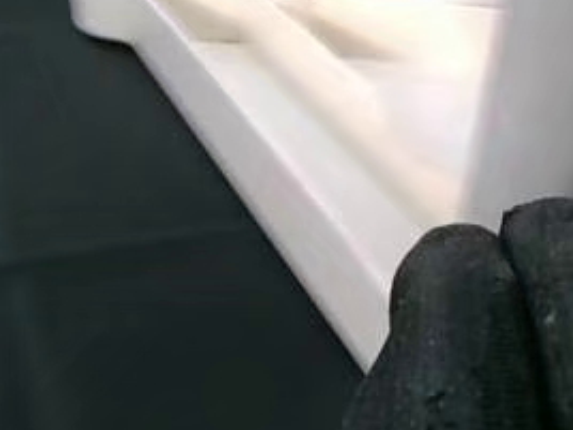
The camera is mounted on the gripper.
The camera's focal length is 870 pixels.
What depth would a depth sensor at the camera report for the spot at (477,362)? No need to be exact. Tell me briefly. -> Roughly 3 inches.
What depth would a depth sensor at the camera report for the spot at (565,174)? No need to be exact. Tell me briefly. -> Roughly 5 inches.
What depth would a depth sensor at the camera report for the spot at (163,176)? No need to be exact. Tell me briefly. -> Roughly 13 inches.
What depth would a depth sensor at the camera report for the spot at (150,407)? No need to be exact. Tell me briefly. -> Roughly 9 inches.
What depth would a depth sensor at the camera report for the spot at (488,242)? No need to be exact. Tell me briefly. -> Roughly 3 inches.
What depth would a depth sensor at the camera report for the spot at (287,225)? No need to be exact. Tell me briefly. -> Roughly 11 inches.
